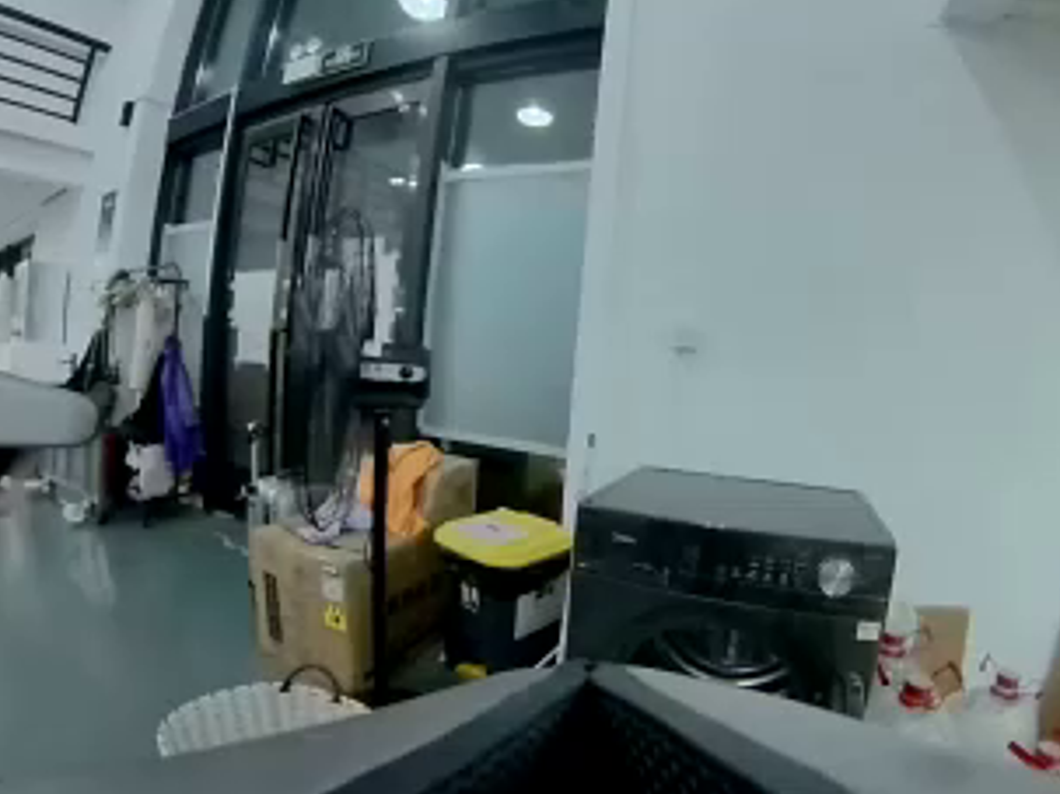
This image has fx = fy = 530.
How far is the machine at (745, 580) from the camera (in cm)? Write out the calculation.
Actual span: about 58.0 cm
Edge pixels: (574, 545), (886, 610)
Span in pixels = sqrt((886 - 574)^2 + (610 - 545)^2) = 319 px
Distance = focal length * actual span / span in pixels = 530 * 58.0 / 319 = 96.4 cm
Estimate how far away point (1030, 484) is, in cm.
130.1
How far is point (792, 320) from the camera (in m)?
1.528
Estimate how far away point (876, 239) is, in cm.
142.3
